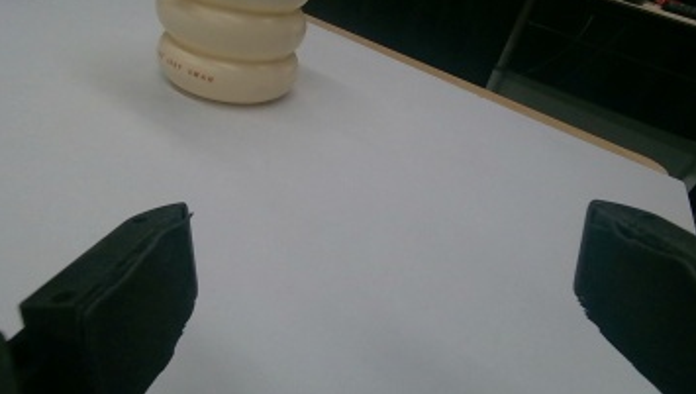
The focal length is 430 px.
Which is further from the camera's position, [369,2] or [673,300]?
[369,2]

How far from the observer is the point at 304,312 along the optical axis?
0.177 meters

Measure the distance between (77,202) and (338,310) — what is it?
0.130 meters

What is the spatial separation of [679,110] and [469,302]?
1.730 m

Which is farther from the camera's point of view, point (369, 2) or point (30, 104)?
point (369, 2)

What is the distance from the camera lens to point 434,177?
0.290m

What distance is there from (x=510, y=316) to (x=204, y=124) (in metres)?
0.213

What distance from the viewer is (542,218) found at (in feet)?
0.917

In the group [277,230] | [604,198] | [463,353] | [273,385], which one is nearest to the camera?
[273,385]

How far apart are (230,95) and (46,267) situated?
165mm

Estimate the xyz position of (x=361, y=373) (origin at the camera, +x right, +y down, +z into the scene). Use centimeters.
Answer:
(0.5, 6.7, 16.1)

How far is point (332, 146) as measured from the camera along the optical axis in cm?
29.2

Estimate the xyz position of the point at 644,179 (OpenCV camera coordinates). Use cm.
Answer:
(26.4, -1.6, 37.7)

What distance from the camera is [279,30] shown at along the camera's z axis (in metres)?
0.280

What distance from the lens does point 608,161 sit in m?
0.391

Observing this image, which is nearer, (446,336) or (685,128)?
(446,336)

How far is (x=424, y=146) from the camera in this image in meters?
0.325

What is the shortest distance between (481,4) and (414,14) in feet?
0.960

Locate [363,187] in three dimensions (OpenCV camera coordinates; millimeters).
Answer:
(10, -6, 262)

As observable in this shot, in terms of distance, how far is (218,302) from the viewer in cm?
17.1

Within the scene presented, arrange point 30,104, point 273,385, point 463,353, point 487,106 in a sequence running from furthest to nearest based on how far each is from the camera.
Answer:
point 487,106
point 30,104
point 463,353
point 273,385

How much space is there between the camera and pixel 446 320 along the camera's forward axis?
192mm

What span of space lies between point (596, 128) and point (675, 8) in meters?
0.506
